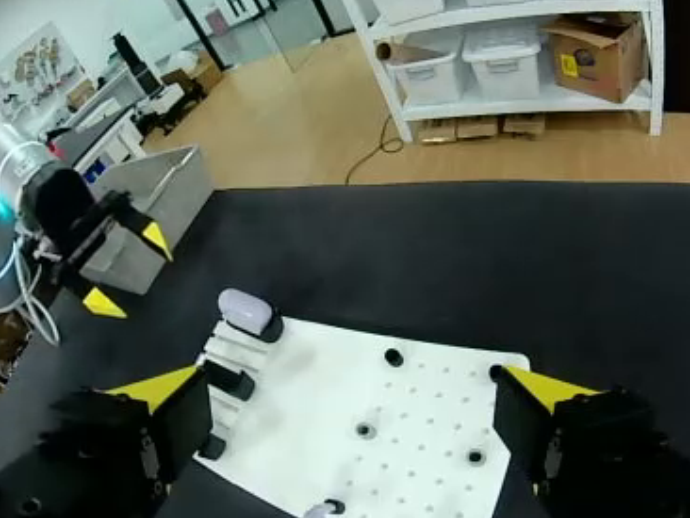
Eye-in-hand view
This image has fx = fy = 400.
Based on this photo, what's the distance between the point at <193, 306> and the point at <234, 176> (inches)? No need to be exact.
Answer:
approximately 78 in
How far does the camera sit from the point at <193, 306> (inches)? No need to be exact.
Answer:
approximately 18 in
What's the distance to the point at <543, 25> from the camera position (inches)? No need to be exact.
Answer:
approximately 46 in
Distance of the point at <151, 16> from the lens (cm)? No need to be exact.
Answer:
approximately 361 cm
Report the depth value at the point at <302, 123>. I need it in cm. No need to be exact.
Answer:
approximately 237 cm
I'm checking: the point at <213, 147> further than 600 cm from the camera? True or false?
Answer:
false
